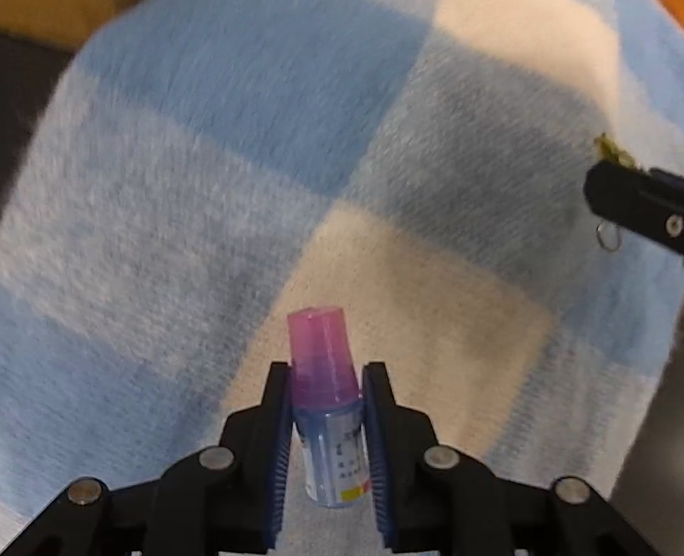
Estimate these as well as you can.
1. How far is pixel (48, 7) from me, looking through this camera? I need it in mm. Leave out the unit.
142
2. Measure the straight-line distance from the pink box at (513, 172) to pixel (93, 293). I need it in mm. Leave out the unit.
No pink box visible.
